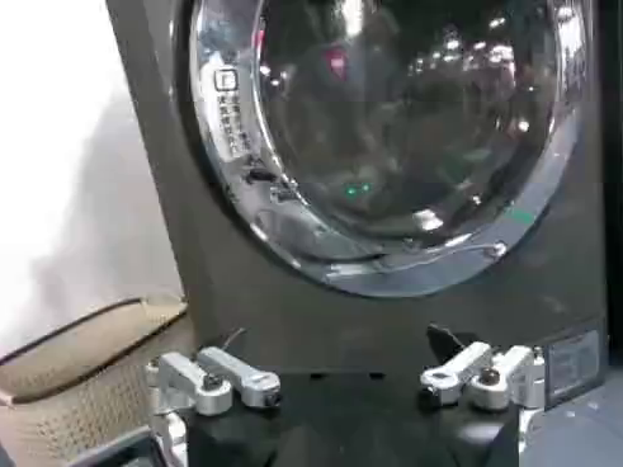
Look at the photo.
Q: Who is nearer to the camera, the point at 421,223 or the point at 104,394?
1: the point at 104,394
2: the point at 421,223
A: 2: the point at 421,223
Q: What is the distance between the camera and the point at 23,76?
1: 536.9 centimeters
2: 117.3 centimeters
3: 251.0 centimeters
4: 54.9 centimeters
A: 2: 117.3 centimeters
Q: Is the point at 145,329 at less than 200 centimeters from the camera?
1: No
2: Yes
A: 2: Yes
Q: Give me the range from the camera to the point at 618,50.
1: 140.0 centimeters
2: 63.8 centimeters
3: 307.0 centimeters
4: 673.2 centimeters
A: 2: 63.8 centimeters
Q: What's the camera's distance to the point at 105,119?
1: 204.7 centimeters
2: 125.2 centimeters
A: 2: 125.2 centimeters
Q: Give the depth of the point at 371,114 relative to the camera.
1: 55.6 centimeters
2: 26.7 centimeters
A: 1: 55.6 centimeters
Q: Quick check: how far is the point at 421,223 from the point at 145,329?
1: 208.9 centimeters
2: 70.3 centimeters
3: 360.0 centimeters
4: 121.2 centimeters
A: 2: 70.3 centimeters
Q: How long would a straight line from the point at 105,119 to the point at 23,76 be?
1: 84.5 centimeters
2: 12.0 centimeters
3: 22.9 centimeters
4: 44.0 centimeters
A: 3: 22.9 centimeters
